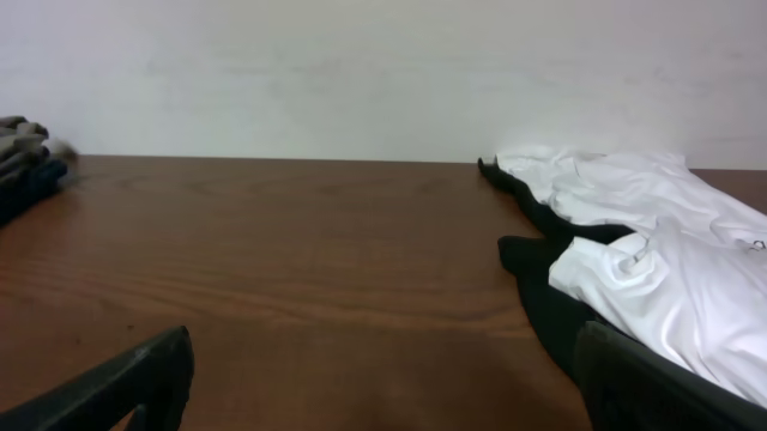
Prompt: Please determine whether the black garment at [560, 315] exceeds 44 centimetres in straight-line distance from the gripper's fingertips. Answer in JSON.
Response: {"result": false}

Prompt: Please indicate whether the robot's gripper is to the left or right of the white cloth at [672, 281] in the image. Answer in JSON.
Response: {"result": "left"}

